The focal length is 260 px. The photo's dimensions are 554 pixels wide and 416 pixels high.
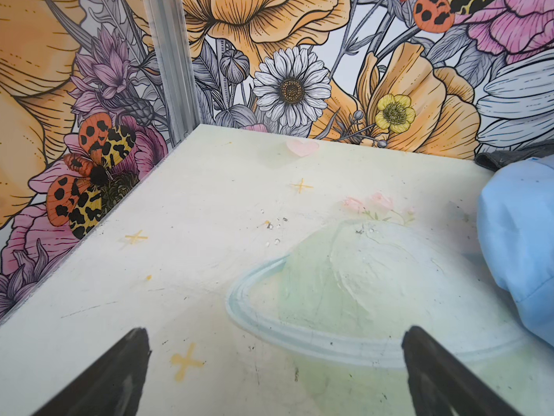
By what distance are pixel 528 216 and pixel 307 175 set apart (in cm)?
22.2

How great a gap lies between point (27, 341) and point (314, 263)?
23.2 cm

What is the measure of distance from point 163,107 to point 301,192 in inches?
11.14

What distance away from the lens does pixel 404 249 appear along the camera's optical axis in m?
0.27

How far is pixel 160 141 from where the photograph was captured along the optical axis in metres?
0.45

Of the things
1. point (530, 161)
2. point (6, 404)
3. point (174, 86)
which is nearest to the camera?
point (6, 404)

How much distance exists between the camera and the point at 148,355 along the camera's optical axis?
0.10m

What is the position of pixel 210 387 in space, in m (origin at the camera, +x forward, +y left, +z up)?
(0.182, 0.045, -0.112)

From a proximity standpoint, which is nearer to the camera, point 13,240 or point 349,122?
point 13,240

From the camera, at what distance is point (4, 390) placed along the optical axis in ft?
0.58

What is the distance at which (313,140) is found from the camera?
42.5cm

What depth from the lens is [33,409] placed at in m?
0.17

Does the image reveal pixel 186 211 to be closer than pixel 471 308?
No

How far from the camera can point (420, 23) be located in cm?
33.3

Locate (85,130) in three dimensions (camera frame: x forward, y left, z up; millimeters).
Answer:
(306, 226, 86)

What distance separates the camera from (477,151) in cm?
41.0

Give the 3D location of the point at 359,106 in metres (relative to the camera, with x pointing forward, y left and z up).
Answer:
(0.414, -0.132, 0.153)

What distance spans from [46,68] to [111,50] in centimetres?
8.8

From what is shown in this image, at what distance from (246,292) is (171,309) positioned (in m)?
0.06

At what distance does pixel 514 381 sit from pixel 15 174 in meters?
0.44

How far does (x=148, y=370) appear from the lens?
0.617 feet

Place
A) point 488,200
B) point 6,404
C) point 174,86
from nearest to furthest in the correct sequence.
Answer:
point 6,404 < point 488,200 < point 174,86

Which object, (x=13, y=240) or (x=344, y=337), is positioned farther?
(x=13, y=240)
